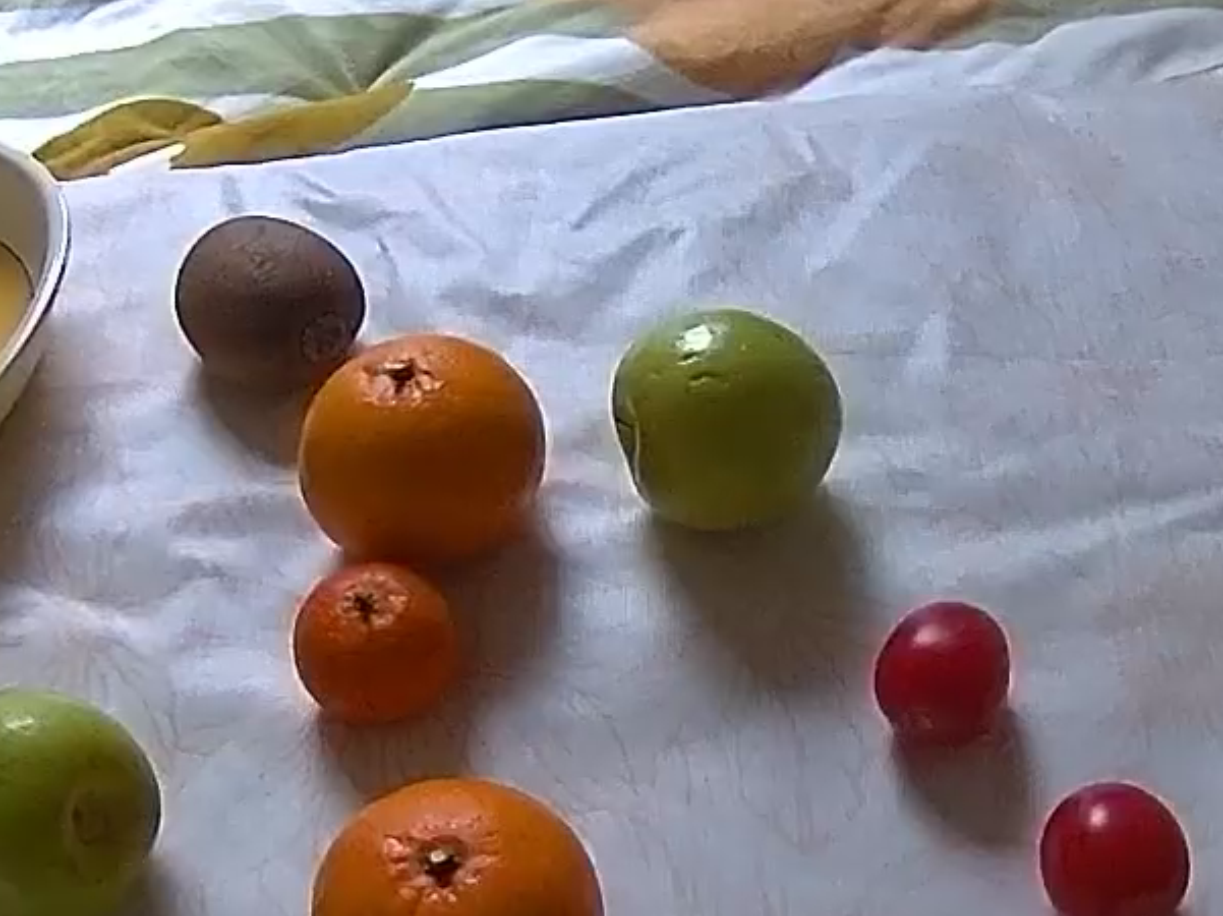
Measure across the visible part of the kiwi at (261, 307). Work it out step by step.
Real size ≈ 5.0 cm
Edges: (202, 367), (329, 240)
Size in the image = sqrt((329 - 202)^2 + (367 - 240)^2) = 180 px
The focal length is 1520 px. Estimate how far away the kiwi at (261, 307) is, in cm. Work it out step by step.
Distance from the camera = focal length * real size / size in the image = 1520 * 5.0 / 180 = 42.2 cm
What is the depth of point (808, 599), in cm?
36.9
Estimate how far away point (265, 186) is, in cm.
47.1
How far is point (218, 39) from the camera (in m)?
0.87
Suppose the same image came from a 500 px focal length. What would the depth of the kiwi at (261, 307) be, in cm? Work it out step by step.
Distance from the camera = focal length * real size / size in the image = 500 * 5.0 / 180 = 13.9 cm
